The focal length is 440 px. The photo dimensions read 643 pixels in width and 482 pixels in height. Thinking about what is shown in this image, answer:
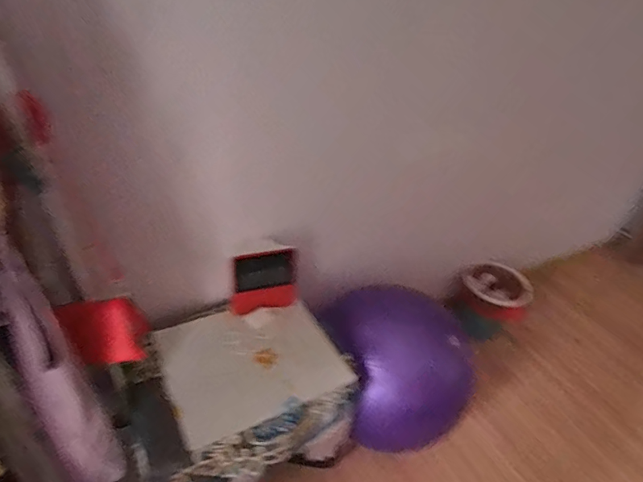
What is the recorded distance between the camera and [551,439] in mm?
1871

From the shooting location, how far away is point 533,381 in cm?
200.1

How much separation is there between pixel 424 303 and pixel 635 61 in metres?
1.240

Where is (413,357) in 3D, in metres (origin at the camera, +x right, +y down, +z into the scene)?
(0.301, 0.390, 1.517)

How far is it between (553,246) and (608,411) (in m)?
0.720

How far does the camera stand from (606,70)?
1.751 metres

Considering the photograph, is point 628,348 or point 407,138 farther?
point 628,348

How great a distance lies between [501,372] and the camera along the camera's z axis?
6.775ft

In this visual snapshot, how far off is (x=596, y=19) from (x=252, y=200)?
4.523 ft

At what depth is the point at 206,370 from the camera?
1118 mm

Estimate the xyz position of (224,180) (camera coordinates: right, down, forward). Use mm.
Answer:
(-262, -162, 1165)

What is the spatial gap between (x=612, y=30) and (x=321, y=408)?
1696mm

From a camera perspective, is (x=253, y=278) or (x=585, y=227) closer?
(x=253, y=278)

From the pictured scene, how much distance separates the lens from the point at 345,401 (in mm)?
1151

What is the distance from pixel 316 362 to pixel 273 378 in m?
0.122

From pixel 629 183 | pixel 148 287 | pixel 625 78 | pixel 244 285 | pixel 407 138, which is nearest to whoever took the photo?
pixel 148 287

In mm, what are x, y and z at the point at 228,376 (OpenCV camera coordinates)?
(-240, 347, 1120)

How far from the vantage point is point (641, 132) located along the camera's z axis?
2.012 metres

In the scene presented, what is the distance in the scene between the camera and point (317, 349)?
3.957ft

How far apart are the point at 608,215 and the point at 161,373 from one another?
2.082 meters

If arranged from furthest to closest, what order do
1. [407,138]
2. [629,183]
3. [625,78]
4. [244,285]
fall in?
1. [629,183]
2. [625,78]
3. [407,138]
4. [244,285]

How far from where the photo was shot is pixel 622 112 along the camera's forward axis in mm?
1920

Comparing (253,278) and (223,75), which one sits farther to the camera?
(253,278)
